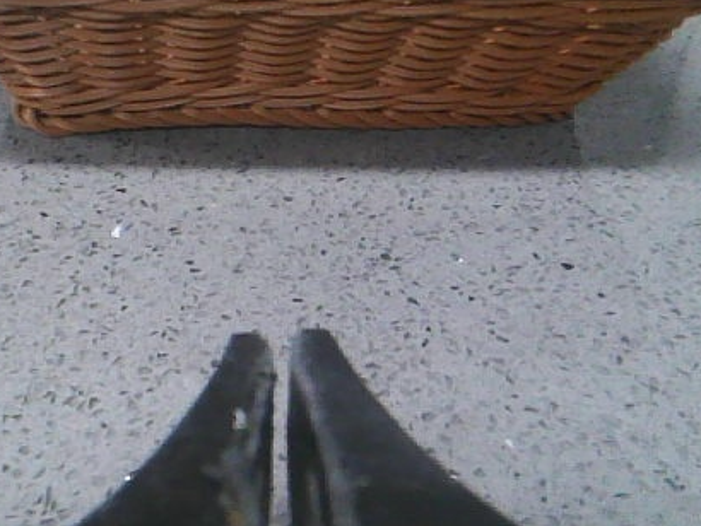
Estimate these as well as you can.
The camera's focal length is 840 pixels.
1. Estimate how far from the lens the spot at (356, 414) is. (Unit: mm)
It's roughly 88 mm from the lens.
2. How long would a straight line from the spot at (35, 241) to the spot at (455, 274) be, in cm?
Around 10.5 cm, point to point.
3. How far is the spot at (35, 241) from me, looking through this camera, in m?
The camera is 0.206 m from the spot at (35, 241).
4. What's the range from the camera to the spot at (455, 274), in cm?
The spot at (455, 274) sits about 21.1 cm away.
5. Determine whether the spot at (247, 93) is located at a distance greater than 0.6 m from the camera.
no
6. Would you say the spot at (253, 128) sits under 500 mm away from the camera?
yes
